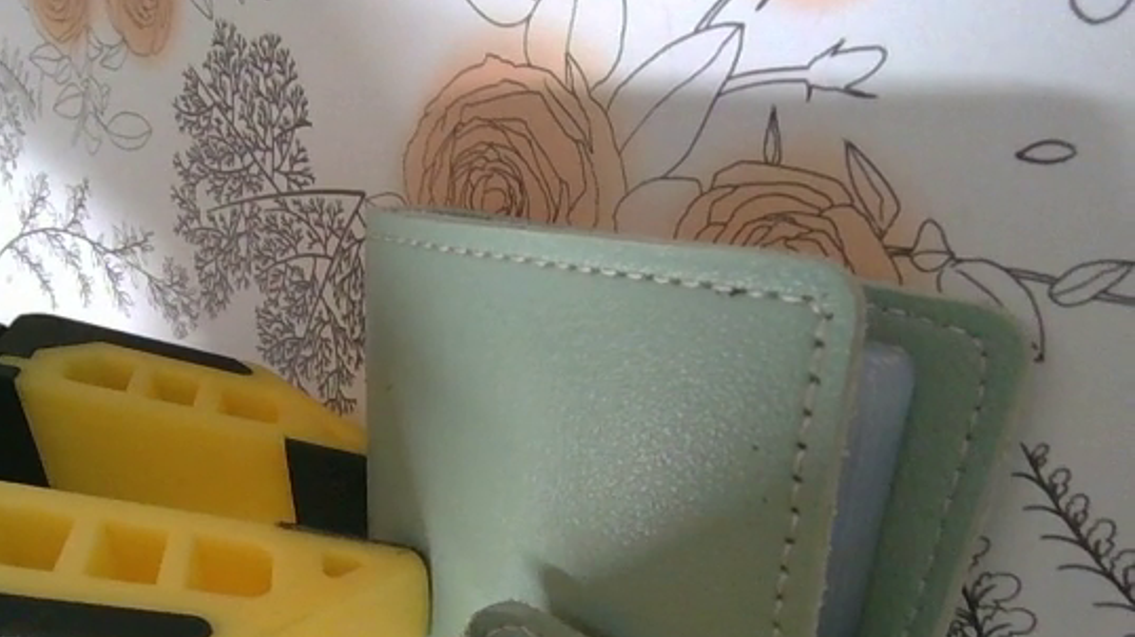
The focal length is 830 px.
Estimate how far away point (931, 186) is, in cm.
8.1
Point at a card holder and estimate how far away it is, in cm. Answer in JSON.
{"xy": [612, 418], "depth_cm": 8.3}
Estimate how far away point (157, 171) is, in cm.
18.2
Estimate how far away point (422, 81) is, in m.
0.123
